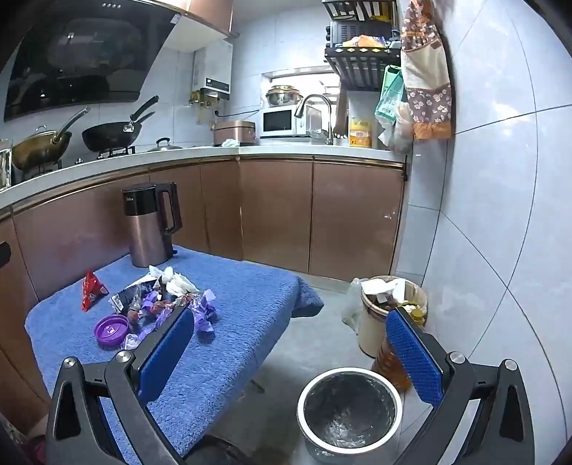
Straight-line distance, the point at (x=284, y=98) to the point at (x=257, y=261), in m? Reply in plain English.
1.241 meters

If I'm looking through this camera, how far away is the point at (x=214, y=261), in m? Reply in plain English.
Maybe 0.636 meters.

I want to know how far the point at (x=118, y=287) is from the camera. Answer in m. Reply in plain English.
It's about 0.470 meters away.

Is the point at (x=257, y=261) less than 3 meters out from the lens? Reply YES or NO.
YES.

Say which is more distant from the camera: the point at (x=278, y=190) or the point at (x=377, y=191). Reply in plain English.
The more distant is the point at (x=278, y=190).

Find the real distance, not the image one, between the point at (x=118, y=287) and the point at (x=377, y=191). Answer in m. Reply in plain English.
That's roughly 1.082 meters.

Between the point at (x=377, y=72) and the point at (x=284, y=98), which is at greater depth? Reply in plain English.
It's the point at (x=284, y=98).

